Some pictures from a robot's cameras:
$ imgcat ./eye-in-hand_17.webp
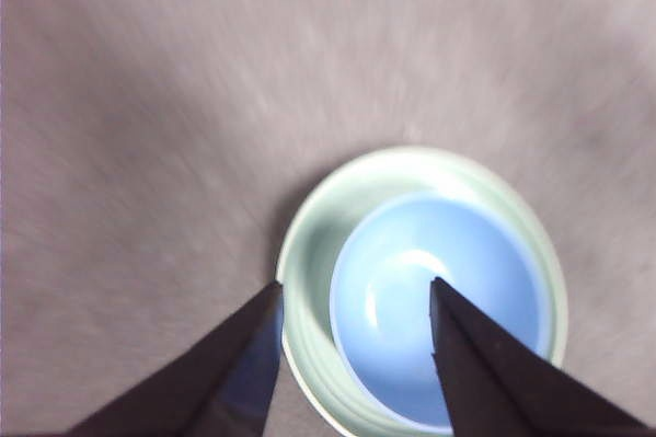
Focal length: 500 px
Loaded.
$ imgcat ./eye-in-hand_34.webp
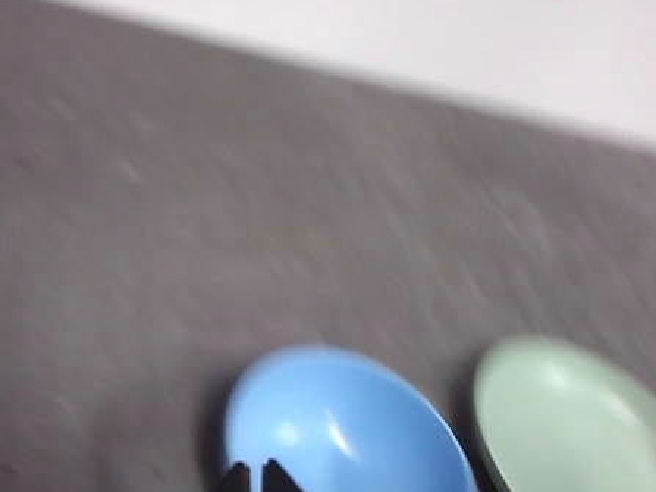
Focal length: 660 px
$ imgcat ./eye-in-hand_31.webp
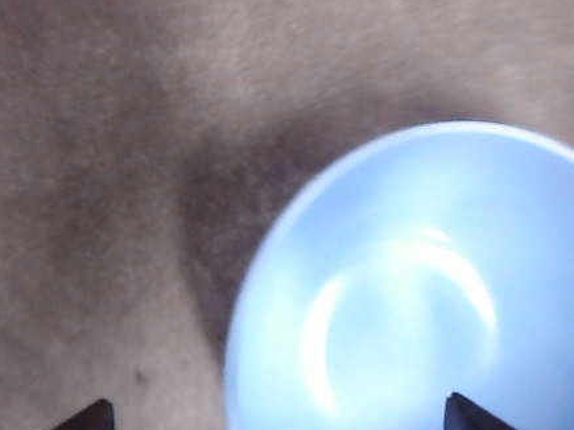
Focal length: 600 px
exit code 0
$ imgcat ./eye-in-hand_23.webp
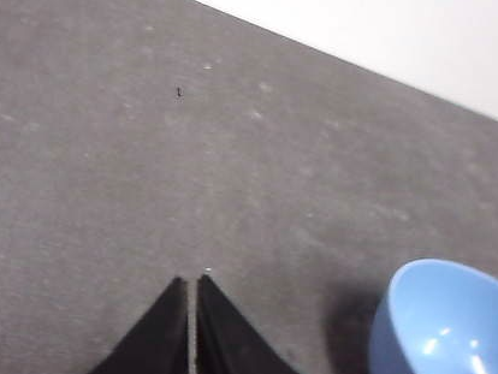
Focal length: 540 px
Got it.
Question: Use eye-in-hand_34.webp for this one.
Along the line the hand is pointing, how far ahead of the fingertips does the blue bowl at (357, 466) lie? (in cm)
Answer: 22.7

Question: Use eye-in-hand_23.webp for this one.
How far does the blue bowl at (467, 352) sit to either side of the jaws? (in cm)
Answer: right by 15.4

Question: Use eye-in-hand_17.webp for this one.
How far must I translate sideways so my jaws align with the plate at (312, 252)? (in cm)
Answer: left by 3.2

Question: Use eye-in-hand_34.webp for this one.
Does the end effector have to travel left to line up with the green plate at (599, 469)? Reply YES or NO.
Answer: NO

